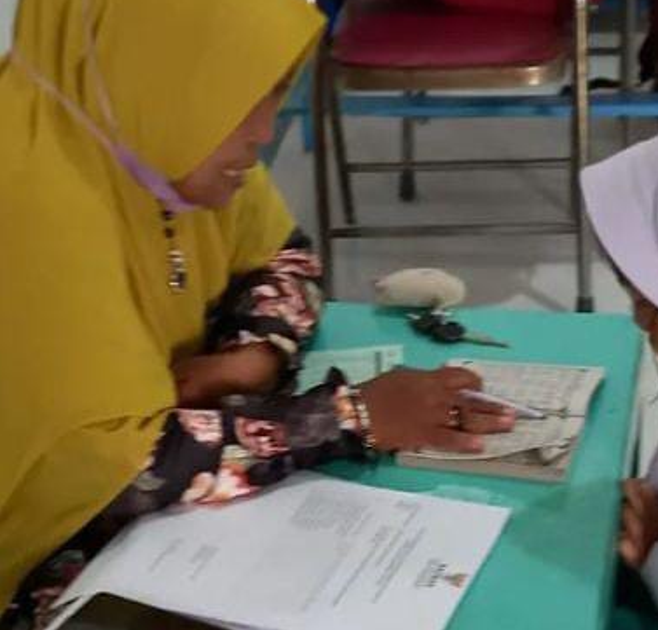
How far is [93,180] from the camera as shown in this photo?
55.1 inches

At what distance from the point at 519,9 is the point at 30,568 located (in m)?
1.59

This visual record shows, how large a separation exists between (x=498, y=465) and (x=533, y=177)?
1813 mm

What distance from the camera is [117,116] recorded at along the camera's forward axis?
1.39m

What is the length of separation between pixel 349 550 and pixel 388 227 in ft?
5.20

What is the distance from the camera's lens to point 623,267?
116cm

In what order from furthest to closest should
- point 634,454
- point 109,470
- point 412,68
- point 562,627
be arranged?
point 412,68
point 634,454
point 109,470
point 562,627

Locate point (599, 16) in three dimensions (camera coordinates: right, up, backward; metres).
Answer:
(0.52, 0.58, -2.54)

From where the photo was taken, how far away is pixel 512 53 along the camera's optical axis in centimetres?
230

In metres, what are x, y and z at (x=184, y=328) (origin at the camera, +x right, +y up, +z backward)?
(-0.18, -0.02, -1.56)

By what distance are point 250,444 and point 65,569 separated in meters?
0.25

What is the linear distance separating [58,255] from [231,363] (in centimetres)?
26

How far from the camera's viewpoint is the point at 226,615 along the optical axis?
40.1 inches

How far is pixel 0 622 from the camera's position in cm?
133

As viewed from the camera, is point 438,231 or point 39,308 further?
point 438,231

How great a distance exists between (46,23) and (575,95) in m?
1.22

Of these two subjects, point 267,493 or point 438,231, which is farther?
point 438,231

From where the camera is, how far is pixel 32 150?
1354mm

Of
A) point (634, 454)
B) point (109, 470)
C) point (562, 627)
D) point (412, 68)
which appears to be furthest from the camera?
point (412, 68)

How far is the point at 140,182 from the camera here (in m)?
1.45

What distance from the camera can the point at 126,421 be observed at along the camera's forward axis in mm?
1217

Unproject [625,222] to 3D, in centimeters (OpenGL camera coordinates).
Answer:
(27, 8, -116)

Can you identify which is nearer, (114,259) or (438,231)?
(114,259)
